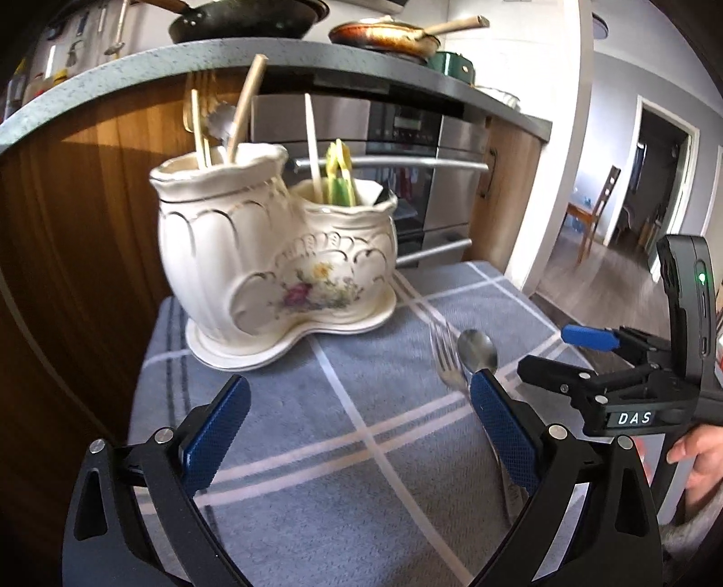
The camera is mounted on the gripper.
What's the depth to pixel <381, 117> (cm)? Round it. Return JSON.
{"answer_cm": 42}

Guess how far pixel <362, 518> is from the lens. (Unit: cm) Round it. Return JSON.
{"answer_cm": 12}

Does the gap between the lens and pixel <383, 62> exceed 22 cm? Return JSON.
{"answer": true}

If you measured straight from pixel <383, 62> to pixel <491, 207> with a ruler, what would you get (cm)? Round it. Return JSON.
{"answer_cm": 61}

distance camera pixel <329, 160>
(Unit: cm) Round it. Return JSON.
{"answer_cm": 21}

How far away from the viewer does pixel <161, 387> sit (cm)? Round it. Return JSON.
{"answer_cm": 17}

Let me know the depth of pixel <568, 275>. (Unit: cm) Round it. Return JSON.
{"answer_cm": 155}

